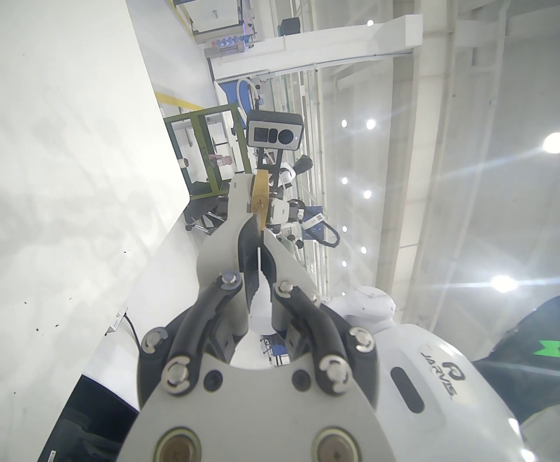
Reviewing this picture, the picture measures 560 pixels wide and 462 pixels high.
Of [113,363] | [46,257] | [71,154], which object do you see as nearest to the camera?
[46,257]

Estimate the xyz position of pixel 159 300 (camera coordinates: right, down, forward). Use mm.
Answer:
(-746, 473, 1453)

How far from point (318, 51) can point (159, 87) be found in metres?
2.982

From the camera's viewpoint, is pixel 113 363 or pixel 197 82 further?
pixel 197 82

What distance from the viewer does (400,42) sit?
2848mm

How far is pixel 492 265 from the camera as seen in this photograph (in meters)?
2.797

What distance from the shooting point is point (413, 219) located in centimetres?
386.9

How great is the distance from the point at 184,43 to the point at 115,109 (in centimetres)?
432.3

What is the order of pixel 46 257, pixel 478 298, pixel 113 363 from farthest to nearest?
pixel 478 298 > pixel 113 363 > pixel 46 257

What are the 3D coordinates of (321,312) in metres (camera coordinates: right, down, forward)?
(0.023, 0.032, 0.082)

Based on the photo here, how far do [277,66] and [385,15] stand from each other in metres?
1.895

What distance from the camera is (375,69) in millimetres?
3730

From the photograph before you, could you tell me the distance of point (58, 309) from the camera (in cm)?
20.9

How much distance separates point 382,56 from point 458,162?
2126 mm

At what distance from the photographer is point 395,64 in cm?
338.8

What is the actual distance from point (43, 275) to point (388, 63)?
5.067m

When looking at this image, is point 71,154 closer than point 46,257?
No

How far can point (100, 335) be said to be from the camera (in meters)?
0.255

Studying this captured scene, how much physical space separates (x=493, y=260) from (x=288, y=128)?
4.171m

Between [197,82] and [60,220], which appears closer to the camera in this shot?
[60,220]

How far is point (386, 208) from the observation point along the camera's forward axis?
4310 millimetres

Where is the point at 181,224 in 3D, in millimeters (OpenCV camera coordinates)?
(-824, -84, 2056)

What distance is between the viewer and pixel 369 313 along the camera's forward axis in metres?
0.502
